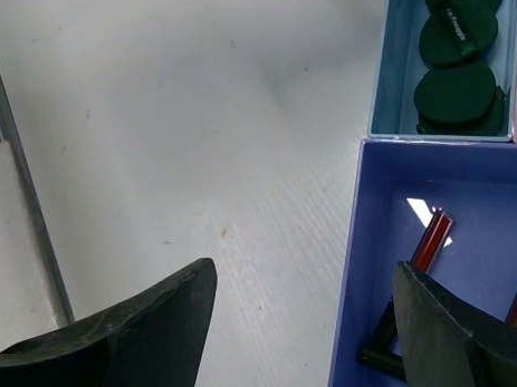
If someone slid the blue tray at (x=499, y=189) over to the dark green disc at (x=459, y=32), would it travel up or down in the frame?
up

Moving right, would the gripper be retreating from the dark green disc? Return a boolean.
false

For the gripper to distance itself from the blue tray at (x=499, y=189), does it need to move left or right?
left

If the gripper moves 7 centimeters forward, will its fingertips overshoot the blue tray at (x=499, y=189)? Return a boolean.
false

